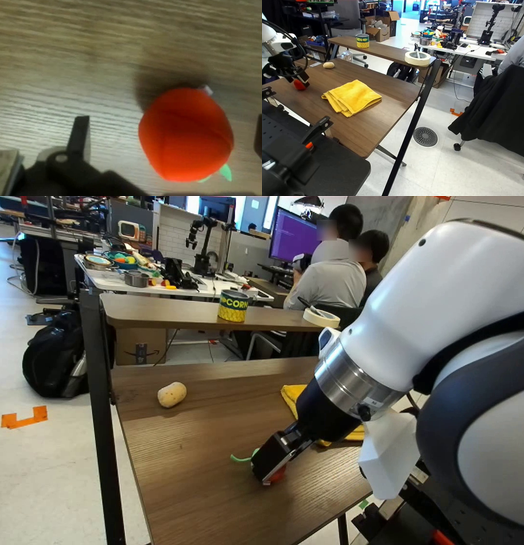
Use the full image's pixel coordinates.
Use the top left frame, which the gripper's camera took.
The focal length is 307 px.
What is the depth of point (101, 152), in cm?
20.8
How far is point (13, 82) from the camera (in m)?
0.17
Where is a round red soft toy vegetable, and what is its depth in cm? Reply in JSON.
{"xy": [184, 139], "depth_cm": 14.8}
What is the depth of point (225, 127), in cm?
15.4
